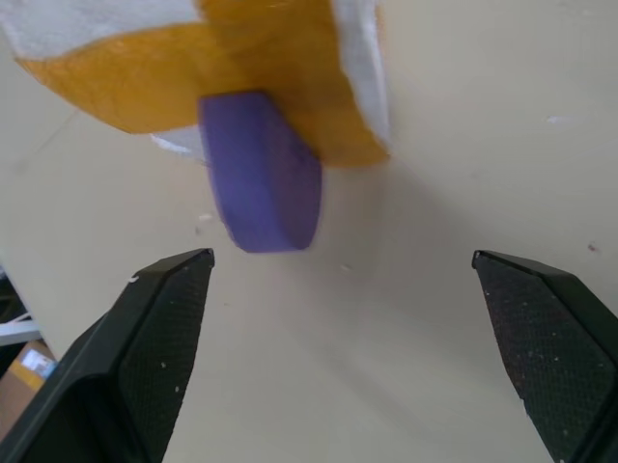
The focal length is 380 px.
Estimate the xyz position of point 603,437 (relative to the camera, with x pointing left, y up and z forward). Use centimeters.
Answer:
(-4.8, -3.3, 6.2)

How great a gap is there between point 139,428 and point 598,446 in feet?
0.248

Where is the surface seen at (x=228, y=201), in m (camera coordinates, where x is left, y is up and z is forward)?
(0.024, 0.010, 0.117)

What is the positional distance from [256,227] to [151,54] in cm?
5.5

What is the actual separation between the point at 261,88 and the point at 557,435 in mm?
108

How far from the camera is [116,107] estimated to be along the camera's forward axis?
0.397ft

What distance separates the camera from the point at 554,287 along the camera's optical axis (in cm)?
7.3

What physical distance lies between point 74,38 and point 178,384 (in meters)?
0.090

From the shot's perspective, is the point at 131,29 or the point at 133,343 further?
the point at 131,29

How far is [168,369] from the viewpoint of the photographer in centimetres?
7.2

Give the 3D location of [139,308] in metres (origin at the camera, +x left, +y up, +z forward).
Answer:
(0.029, -0.013, 0.067)

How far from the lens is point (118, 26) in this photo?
93 mm

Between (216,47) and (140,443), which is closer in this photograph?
(140,443)

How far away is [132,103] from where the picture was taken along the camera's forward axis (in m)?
0.119

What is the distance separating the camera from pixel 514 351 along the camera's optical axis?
0.083m

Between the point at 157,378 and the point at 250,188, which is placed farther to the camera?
the point at 250,188

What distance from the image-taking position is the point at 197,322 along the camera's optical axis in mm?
88

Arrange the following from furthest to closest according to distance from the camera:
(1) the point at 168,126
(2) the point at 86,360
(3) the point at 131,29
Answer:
(1) the point at 168,126 → (3) the point at 131,29 → (2) the point at 86,360

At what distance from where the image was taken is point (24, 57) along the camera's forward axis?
0.349 ft

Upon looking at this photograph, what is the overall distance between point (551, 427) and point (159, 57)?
12.1 centimetres

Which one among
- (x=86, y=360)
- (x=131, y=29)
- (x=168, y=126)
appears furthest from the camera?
(x=168, y=126)

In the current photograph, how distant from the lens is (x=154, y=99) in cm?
11.7
